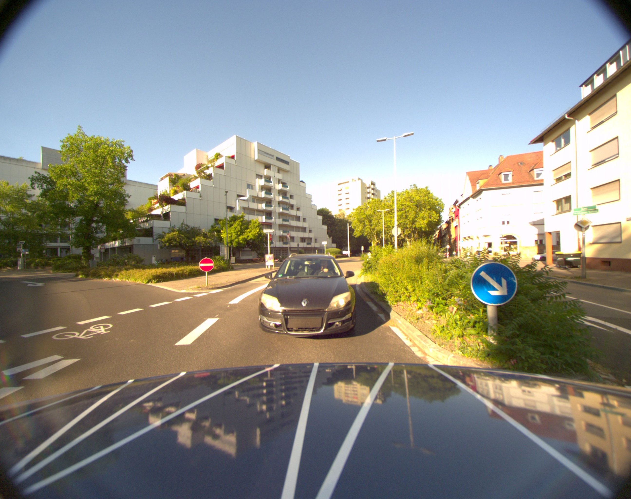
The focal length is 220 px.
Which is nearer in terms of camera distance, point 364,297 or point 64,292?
point 364,297

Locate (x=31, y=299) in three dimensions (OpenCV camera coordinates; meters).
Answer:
(-11.49, 1.90, 8.92)

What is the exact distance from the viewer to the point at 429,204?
43010 millimetres

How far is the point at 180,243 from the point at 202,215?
6.24 metres

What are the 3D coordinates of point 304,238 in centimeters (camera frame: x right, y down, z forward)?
(-331, -382, 6219)

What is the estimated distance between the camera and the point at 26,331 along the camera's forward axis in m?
5.10

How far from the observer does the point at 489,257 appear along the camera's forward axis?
36580mm

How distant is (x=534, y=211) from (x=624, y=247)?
25.7 m

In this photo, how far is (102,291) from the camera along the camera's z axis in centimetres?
1020

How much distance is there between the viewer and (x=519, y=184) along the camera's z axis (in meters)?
34.3

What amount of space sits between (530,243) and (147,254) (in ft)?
193

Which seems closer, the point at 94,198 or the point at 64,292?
the point at 64,292

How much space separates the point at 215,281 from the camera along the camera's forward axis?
12900 millimetres

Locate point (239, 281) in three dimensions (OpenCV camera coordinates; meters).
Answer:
(-4.21, 1.58, 12.04)

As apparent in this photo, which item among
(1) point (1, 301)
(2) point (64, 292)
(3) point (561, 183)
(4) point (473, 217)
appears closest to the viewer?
(1) point (1, 301)

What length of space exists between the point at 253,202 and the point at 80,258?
28.6 m

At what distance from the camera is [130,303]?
25.0 ft

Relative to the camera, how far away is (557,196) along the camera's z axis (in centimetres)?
1959

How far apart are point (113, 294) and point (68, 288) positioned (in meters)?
5.21

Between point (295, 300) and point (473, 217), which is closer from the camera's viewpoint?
point (295, 300)

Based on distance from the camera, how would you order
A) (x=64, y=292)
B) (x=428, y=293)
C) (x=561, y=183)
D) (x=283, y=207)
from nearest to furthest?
(x=428, y=293) < (x=64, y=292) < (x=561, y=183) < (x=283, y=207)

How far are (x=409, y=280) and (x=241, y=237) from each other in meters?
33.4

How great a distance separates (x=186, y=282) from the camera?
1267cm
